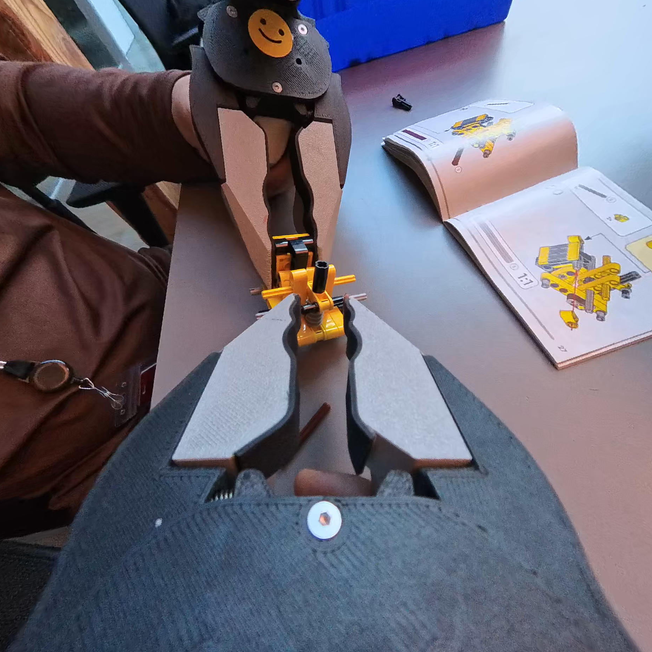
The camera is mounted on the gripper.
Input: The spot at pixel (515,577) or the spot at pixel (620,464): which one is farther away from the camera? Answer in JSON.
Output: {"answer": "spot at pixel (620,464)"}
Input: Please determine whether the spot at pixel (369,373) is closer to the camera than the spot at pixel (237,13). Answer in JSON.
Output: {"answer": true}
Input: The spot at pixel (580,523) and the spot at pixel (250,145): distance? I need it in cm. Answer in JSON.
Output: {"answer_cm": 24.2}
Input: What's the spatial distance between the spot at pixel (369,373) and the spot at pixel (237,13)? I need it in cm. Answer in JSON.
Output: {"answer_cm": 20.9}
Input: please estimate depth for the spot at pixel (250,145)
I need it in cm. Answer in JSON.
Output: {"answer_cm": 16.2}
